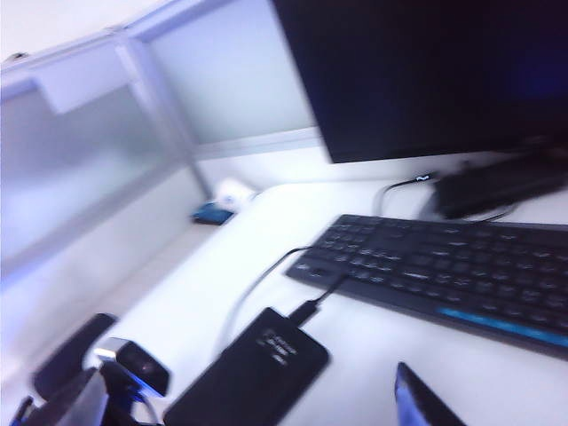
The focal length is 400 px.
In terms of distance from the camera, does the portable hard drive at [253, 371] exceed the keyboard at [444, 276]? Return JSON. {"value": false}
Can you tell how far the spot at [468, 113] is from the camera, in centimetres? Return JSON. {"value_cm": 45}
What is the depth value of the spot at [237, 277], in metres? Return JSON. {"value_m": 0.59}
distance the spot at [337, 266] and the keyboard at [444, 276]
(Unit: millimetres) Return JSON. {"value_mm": 126}
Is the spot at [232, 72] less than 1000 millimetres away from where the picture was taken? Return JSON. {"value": true}
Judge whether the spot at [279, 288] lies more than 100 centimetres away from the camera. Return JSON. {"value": false}
